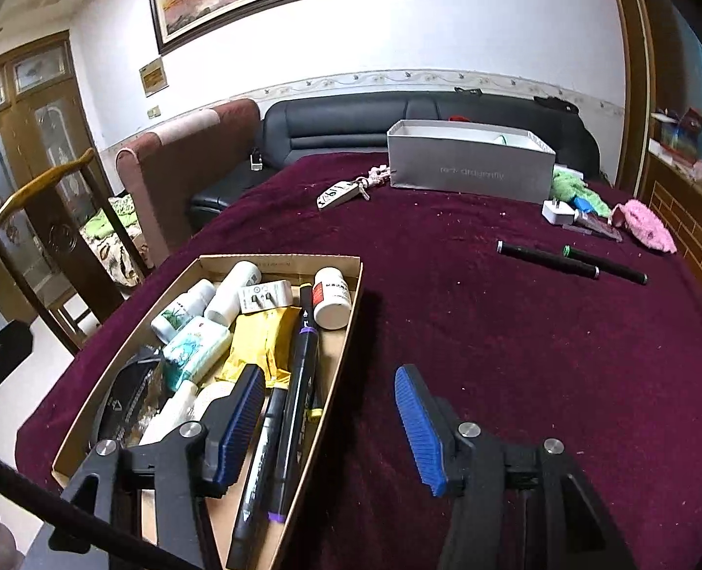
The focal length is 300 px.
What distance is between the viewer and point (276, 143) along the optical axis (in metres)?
1.483

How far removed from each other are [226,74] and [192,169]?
875 mm

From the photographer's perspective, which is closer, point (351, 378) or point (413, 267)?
point (351, 378)

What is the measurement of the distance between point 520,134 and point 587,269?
1.233ft

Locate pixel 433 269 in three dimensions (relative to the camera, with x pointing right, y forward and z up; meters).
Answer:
(0.093, 0.332, 0.018)

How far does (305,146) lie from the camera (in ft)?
4.813

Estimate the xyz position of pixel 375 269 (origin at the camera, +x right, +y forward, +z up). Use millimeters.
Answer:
(28, 341, 18)

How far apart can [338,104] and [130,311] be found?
1455 mm

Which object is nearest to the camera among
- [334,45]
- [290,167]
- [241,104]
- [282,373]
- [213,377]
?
[282,373]

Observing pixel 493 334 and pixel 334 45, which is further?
pixel 334 45

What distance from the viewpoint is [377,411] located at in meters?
0.208

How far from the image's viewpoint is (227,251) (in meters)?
0.399

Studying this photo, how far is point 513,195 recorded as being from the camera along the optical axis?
442mm

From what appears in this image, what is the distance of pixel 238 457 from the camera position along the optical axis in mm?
71

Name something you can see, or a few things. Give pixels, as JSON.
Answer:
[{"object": "cardboard box", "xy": [343, 327]}]

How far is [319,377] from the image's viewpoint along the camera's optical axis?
0.220 m

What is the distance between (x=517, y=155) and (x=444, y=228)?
0.186m

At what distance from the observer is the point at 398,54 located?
1.270 meters
